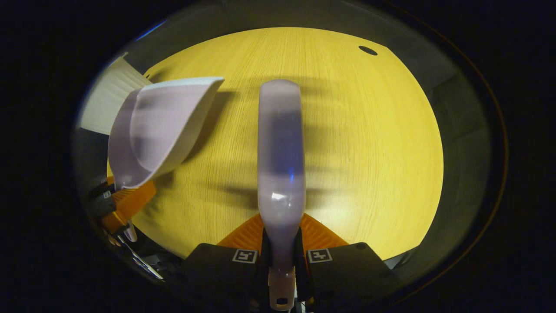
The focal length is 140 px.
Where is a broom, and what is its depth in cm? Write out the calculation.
Location: (279, 152)
Opposite edges: (258, 195), (305, 195)
Size in the image = 305 - 258 = 47 px
Real size ≈ 3.4 cm
Distance = focal length · real size / size in the image = 140 · 3.4 / 47 = 10.1 cm
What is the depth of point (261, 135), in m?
0.103
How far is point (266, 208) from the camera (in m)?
0.095
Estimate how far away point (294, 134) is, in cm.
10.0
